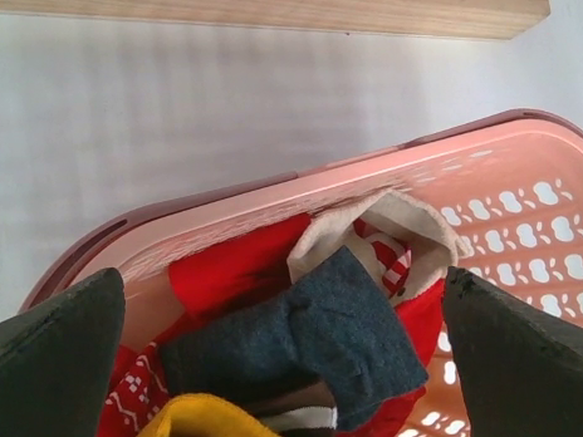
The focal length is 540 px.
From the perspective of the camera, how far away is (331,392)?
0.870 feet

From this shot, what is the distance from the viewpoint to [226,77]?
1.254ft

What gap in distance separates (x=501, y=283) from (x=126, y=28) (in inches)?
11.59

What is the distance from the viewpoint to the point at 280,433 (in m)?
0.266

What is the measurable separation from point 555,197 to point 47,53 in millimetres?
311

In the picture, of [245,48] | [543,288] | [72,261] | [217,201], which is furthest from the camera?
[245,48]

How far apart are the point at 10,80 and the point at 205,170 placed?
0.129 meters

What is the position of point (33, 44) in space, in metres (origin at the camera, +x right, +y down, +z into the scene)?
(-0.159, -0.107, 0.328)

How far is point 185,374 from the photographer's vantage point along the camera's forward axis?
29.2cm

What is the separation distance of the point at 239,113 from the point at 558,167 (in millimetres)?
209

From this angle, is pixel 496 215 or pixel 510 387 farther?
pixel 496 215

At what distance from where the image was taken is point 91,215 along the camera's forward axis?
12.91 inches

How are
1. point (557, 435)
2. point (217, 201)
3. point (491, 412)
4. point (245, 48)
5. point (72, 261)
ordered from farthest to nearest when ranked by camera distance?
point (245, 48)
point (217, 201)
point (72, 261)
point (491, 412)
point (557, 435)

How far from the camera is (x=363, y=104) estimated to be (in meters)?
0.430

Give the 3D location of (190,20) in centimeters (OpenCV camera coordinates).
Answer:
(-7.0, -13.7, 37.2)

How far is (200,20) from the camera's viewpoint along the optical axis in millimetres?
375

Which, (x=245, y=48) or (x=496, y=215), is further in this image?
(x=245, y=48)

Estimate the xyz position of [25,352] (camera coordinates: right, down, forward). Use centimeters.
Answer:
(-4.6, 2.3, 9.2)

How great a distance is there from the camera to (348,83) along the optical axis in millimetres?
427

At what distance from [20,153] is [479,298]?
28.6 centimetres

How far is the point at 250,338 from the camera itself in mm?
263

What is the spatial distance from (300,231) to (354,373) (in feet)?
0.247

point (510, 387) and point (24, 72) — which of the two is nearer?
point (510, 387)
